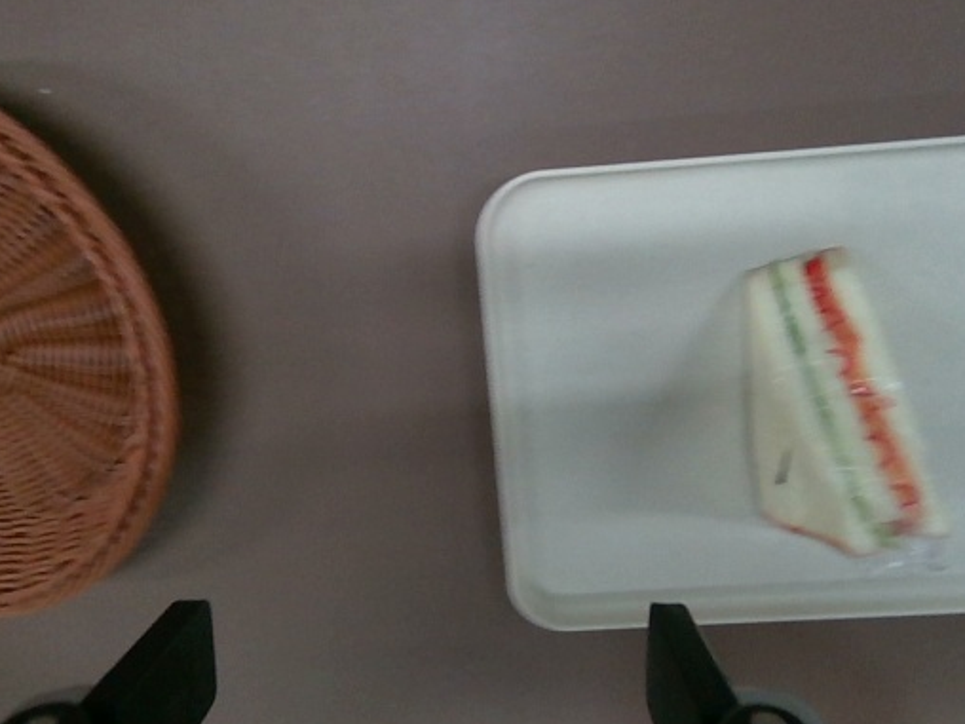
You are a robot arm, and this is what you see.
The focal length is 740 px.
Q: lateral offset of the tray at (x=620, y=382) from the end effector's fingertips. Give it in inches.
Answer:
Right: 3.3 inches
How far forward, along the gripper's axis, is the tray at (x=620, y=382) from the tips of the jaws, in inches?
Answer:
9.4 inches
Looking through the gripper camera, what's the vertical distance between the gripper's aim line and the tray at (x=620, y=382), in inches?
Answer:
Up: 0.3 inches
